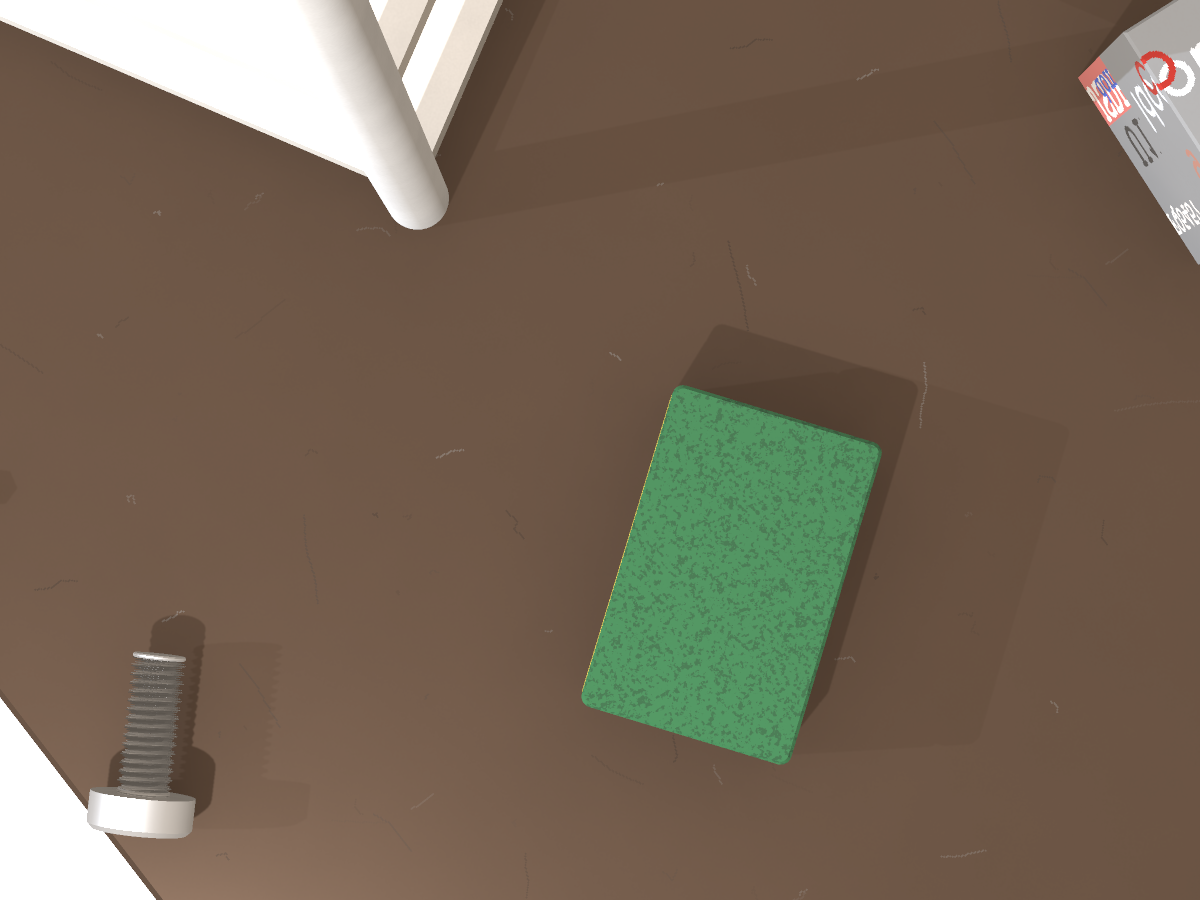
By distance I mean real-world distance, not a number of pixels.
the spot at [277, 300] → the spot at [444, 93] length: 0.08m
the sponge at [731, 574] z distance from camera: 0.78m
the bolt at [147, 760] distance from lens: 0.80m
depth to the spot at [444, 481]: 0.82m
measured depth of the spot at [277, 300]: 0.82m
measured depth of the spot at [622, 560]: 0.78m
